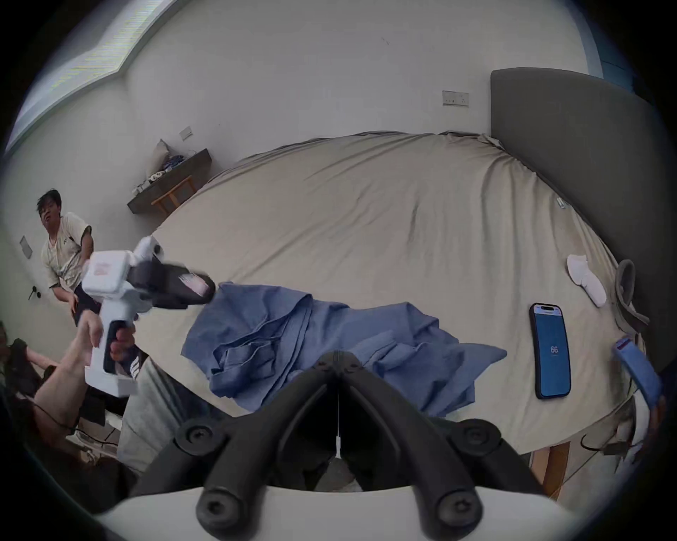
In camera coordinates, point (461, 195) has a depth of 446 millimeters.
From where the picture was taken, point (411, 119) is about 994 millimeters away.
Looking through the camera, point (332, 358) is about 94 millimeters away.
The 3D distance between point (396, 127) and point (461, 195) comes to 965 millimeters.
